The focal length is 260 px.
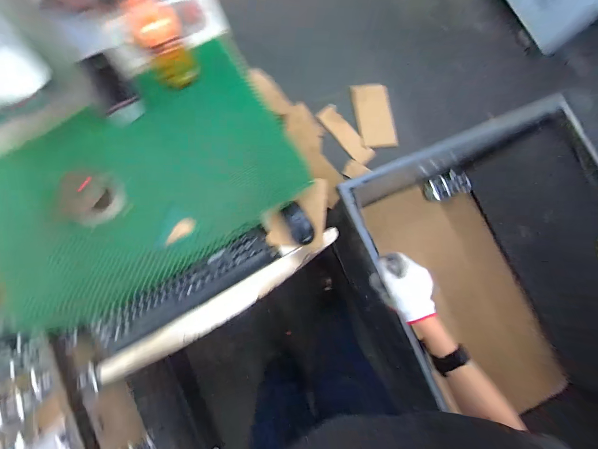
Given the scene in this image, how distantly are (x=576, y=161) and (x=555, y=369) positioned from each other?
966 millimetres

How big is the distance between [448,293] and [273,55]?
6.961ft

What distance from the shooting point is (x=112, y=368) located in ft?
2.01

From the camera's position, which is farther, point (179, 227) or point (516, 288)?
point (516, 288)

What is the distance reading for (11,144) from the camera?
61.3cm

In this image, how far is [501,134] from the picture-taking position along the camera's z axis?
95.4cm

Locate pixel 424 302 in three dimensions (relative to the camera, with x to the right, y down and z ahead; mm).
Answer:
(234, 146, 491)

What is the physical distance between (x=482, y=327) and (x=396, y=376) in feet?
1.89

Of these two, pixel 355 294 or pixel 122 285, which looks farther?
pixel 355 294

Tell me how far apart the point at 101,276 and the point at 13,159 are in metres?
0.32

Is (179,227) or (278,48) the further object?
(278,48)

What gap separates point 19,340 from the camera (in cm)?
81.4

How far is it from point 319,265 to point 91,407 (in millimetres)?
961

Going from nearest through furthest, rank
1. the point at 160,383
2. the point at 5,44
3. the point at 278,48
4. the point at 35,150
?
the point at 5,44
the point at 35,150
the point at 160,383
the point at 278,48

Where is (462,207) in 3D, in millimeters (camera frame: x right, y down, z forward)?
(777, -81, 1253)

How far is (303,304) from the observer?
1351 mm

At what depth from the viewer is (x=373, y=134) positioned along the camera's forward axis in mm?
1515

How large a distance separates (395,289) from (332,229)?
0.23 m

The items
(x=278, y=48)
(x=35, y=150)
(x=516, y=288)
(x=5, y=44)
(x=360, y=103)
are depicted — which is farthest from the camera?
(x=278, y=48)

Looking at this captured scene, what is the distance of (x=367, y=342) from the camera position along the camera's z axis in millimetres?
1188

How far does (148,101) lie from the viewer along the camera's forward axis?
628 mm

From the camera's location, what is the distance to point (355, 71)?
1.82 m

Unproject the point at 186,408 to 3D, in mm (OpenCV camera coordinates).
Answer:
(-436, 716, 1024)
